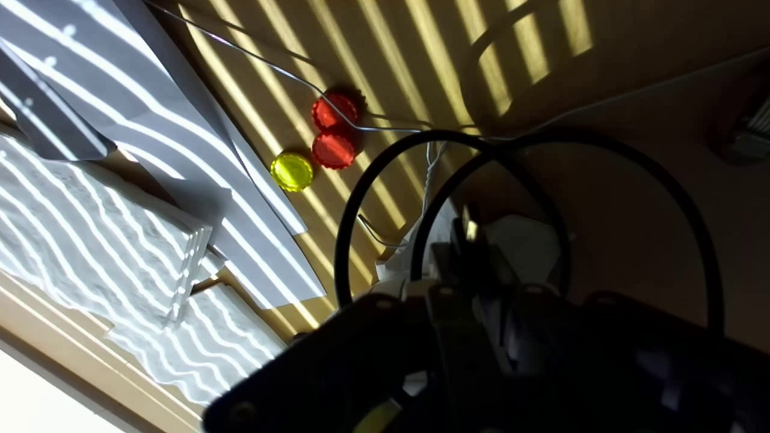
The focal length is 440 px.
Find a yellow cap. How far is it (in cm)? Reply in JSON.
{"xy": [292, 171], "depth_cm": 33.0}
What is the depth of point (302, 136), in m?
0.320
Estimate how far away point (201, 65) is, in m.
0.293
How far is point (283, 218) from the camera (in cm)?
36.6
